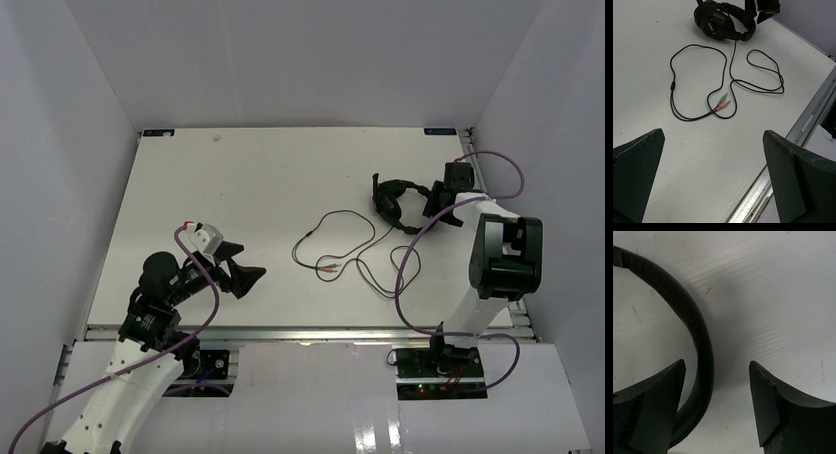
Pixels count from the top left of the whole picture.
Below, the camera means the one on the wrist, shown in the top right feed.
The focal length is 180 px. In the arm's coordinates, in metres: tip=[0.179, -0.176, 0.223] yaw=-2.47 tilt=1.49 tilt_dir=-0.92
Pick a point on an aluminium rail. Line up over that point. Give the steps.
Aluminium rail: at (806, 121)
Spot straight below the gripper: (687, 188)
Gap right in the picture ≈ 0.286 m
Gap up in the picture ≈ 0.179 m
Picture right, in the arm's axes = (cos(yaw), sin(yaw)) = (cos(-2.47), sin(-2.47)) = (-0.783, -0.622)
Picture up, in the arm's axes = (-sin(yaw), cos(yaw)) = (0.622, -0.783)
Move = gap right * picture right + gap up * picture up = 0.286 * (-0.783, -0.622) + 0.179 * (0.622, -0.783) = (-0.113, -0.318) m
Target = tip + move = (0.179, -0.176) + (-0.113, -0.318) = (0.066, -0.494) m
Length of the move = sqrt((-0.113)^2 + (-0.318)^2) = 0.337 m
Already lined up (within 0.02 m)? 0.337 >= 0.02, so no
